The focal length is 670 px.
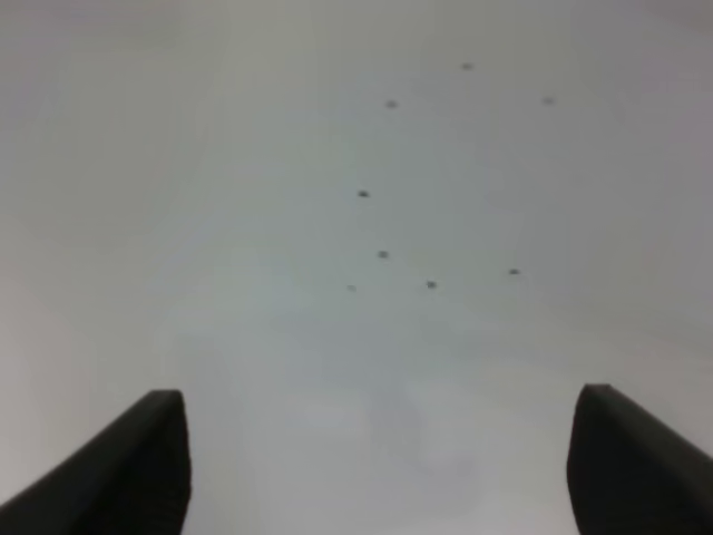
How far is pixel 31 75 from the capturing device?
0.243 meters

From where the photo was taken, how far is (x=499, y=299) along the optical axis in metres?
0.245

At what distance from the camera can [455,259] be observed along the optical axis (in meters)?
0.243

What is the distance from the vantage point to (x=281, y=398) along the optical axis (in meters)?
0.258

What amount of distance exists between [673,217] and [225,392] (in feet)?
0.569

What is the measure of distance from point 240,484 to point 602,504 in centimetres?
18.8

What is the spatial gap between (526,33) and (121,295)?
17.1 centimetres

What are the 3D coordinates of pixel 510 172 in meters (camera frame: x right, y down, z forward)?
(0.051, -0.034, 0.235)

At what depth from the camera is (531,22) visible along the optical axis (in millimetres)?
226

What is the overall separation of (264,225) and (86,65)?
0.084 m

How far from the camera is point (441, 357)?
250mm

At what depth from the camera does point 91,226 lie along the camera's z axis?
250mm

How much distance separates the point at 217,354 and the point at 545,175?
0.447ft

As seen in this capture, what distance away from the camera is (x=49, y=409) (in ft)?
0.866

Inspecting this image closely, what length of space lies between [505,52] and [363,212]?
0.235ft

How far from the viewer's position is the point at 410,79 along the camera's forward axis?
0.761ft

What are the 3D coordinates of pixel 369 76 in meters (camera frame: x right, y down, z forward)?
(0.002, -0.067, 0.233)

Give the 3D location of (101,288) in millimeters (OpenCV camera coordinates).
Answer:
(-97, 6, 254)
